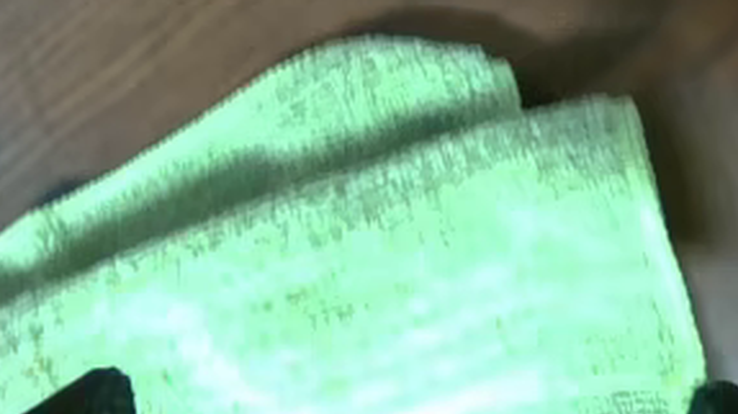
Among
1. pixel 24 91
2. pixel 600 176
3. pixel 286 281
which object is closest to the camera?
pixel 600 176

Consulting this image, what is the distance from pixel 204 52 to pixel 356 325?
0.283 feet

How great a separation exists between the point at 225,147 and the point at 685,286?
11.6 cm

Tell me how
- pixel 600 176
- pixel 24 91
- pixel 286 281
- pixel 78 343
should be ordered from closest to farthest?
pixel 600 176
pixel 286 281
pixel 78 343
pixel 24 91

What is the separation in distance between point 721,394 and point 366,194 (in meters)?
0.096

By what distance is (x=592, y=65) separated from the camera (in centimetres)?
16.7

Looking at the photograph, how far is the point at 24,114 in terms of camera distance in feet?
0.846

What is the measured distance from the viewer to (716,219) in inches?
6.23

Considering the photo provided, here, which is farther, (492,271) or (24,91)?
(24,91)

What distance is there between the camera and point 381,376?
0.182m

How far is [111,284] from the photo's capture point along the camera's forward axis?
0.207m

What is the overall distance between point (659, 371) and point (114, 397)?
10.9 centimetres

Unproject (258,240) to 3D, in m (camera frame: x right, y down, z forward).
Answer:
(-0.024, 0.007, 0.186)

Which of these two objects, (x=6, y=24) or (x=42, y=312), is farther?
(x=6, y=24)

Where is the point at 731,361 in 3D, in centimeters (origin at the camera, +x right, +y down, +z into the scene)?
(7.0, 2.9, 16.0)

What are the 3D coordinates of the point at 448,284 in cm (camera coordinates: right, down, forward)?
(1.6, 1.5, 17.1)

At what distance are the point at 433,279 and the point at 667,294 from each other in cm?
4.6

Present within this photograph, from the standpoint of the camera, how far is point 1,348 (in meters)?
0.224

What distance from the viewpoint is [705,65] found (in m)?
0.156

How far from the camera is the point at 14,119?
26.0cm

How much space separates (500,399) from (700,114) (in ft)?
0.232

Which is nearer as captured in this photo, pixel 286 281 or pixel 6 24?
pixel 286 281

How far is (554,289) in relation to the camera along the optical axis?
16.4 cm
